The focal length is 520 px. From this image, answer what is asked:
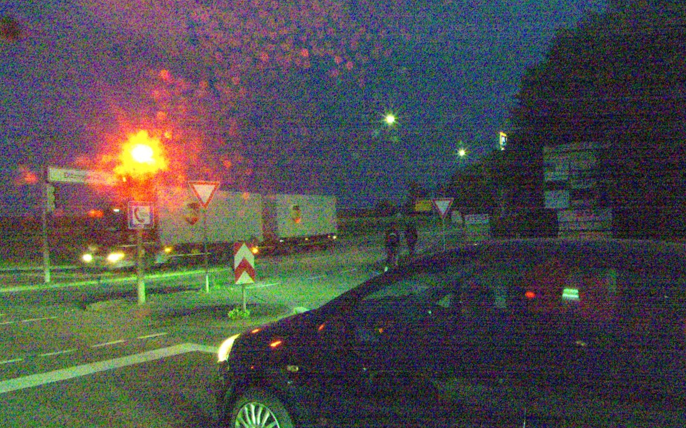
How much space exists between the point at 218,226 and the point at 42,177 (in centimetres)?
1199

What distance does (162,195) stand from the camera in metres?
26.8

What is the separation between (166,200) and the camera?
26.9 metres

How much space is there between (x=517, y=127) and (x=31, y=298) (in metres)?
22.0

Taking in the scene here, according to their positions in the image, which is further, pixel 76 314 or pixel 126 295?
pixel 126 295

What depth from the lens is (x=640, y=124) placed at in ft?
63.8

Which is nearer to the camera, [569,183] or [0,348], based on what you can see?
[0,348]

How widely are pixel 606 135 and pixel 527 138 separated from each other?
172 inches

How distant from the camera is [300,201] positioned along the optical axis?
36.4 meters

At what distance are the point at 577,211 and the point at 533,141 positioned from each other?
19.6ft

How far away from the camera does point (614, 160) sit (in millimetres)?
19922

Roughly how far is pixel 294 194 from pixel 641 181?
22.4 meters

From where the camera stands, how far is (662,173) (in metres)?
21.8

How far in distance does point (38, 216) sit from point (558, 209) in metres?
21.4

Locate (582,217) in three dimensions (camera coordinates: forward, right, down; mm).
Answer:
(23628, 11497, 128)

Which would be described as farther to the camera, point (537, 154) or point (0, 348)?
point (537, 154)

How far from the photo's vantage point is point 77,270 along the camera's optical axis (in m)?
25.7

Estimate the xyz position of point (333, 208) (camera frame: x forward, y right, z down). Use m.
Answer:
(40.26, -0.61, -0.40)

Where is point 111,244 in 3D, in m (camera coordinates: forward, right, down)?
(25.29, -10.67, 1.38)

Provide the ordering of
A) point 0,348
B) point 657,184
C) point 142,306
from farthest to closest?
point 657,184 → point 142,306 → point 0,348

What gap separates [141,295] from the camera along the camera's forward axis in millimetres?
14373

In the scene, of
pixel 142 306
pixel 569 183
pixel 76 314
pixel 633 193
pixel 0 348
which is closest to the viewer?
pixel 0 348

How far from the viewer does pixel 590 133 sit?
24.2 m
